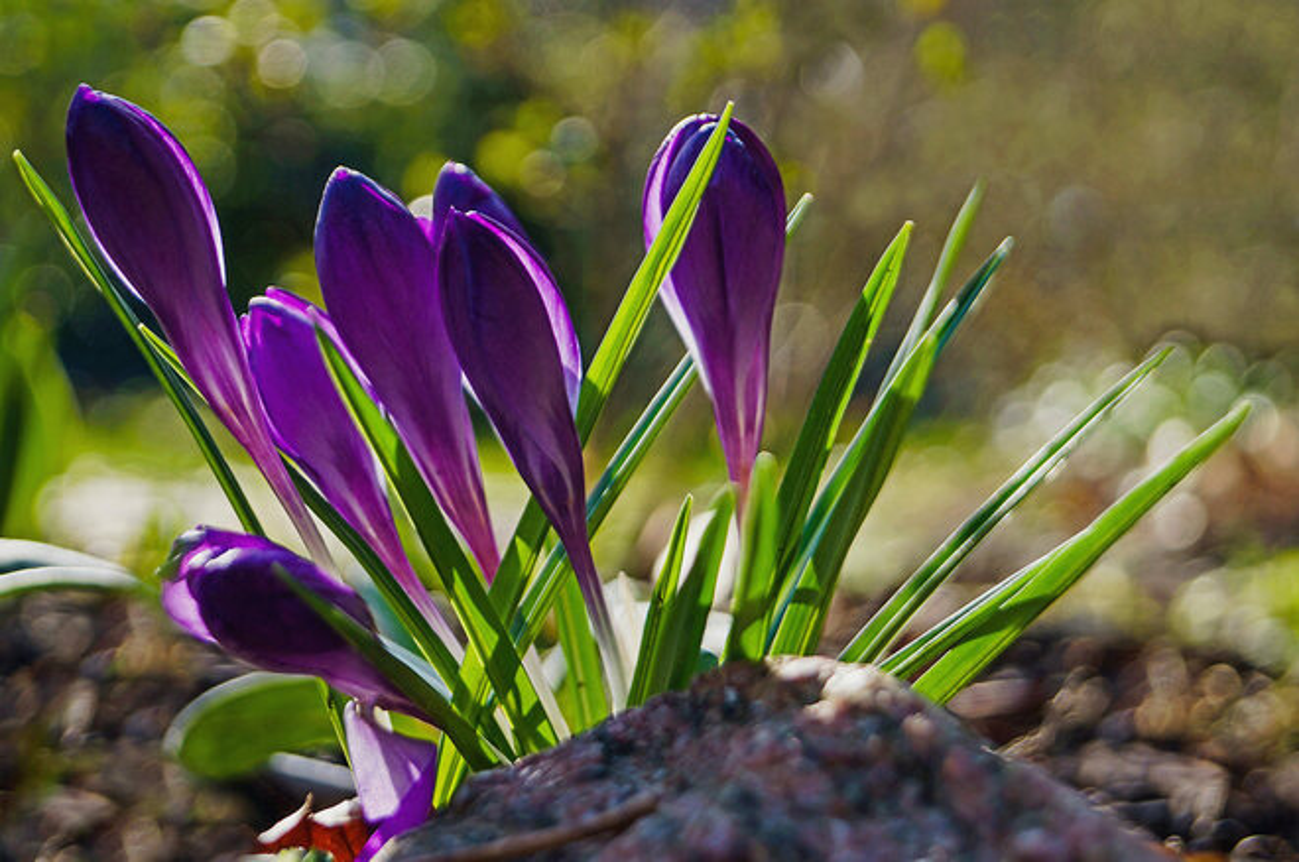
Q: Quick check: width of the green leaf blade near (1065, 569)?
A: about 0.2 inches
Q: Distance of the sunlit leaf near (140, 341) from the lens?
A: about 13.5 inches
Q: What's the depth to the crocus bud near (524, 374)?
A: about 12.2 inches
